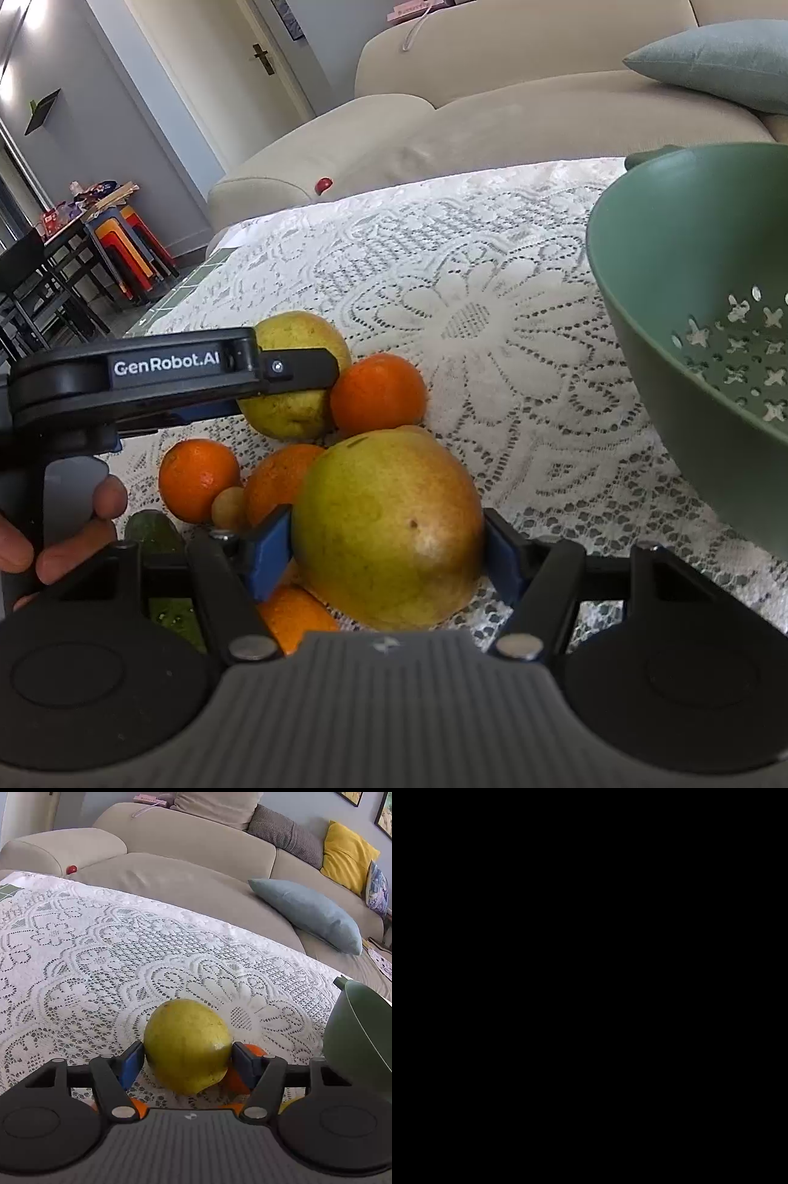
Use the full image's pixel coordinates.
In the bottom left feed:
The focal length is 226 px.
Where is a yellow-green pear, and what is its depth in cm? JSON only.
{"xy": [187, 1044], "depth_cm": 12.7}
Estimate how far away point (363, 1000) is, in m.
0.269
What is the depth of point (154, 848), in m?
0.959
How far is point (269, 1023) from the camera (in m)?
0.261
